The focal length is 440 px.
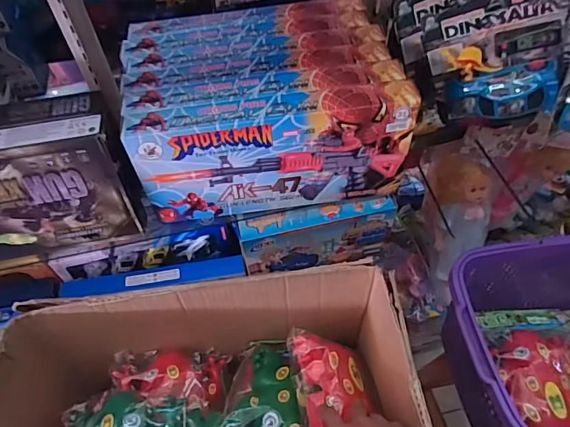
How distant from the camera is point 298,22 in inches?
28.98

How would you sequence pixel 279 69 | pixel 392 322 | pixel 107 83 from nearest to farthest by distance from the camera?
1. pixel 392 322
2. pixel 279 69
3. pixel 107 83

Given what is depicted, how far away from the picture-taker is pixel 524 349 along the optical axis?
649 millimetres

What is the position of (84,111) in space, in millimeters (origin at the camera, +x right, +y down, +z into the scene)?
(-280, -143, 608)

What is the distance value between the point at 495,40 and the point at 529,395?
50.4 centimetres

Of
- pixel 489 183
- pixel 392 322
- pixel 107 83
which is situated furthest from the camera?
pixel 489 183

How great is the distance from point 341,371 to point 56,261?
56.6 cm

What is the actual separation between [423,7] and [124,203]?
53.2 centimetres

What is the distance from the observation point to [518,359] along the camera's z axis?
0.649 metres

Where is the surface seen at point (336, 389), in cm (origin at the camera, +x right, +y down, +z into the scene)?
(6.7, 22.8, 56.4)

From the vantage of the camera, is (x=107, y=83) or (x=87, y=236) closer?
(x=87, y=236)

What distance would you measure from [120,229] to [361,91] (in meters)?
0.426

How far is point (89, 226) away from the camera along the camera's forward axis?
67.5 centimetres

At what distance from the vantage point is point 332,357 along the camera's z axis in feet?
1.971

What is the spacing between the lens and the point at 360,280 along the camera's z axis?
0.571 m

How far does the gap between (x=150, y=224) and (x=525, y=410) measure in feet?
2.182

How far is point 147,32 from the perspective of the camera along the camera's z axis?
0.735 metres

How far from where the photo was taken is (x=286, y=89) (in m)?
0.633

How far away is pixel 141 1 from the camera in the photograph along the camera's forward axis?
3.161ft

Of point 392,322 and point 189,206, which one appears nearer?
point 392,322

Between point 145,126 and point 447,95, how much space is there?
1.585ft

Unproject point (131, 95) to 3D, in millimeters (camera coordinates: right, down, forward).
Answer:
(-224, -171, 636)
